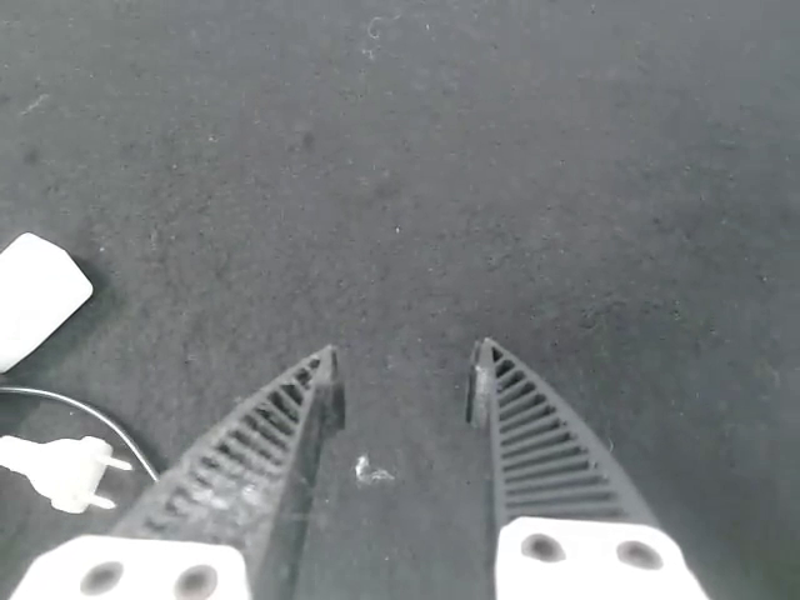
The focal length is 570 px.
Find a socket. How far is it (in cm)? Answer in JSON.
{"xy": [36, 299], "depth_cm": 22.3}
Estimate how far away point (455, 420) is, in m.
0.19
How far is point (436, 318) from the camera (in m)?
0.20
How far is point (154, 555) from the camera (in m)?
0.08
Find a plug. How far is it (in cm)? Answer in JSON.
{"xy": [63, 473], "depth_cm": 19.0}
